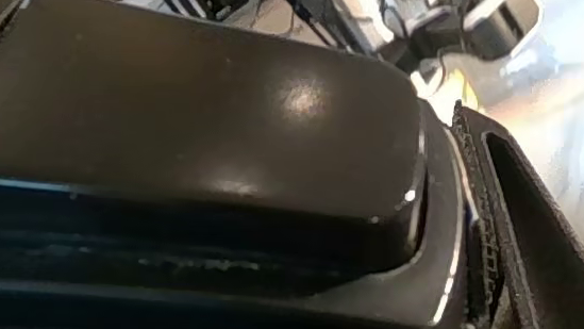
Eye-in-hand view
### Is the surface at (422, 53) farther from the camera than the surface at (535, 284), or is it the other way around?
The surface at (422, 53) is farther.

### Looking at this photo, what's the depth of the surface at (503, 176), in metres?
The camera is 0.100 m from the surface at (503, 176).

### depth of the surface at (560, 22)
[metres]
Looks like 1.644 m.

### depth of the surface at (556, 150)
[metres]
Somewhere near 1.281 m.

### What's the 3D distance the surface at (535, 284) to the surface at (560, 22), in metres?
Somewhere around 1.722 m.

